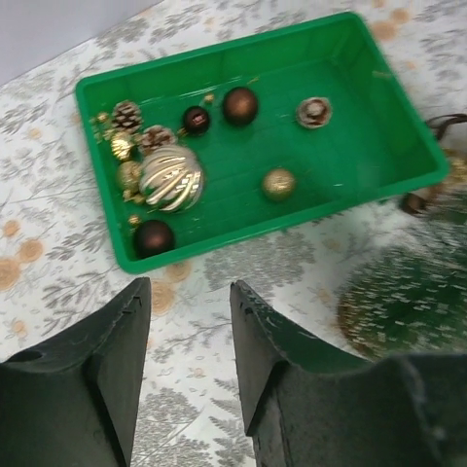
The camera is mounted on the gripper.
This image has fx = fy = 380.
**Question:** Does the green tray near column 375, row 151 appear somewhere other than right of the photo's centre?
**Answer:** no

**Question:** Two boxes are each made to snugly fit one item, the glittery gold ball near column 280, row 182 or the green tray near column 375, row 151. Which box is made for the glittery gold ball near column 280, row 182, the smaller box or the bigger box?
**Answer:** the smaller box

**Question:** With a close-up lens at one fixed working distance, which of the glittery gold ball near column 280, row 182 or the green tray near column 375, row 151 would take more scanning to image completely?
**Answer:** the green tray

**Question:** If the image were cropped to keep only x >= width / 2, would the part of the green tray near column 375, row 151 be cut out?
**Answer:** no

